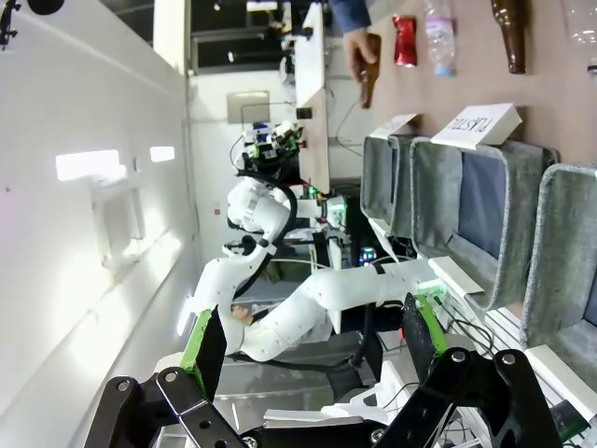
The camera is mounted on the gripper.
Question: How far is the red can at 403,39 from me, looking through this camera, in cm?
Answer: about 68 cm

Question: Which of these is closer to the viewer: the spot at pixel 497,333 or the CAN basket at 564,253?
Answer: the CAN basket at 564,253

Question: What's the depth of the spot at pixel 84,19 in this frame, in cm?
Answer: about 200 cm

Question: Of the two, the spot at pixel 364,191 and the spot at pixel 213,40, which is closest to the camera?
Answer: the spot at pixel 364,191

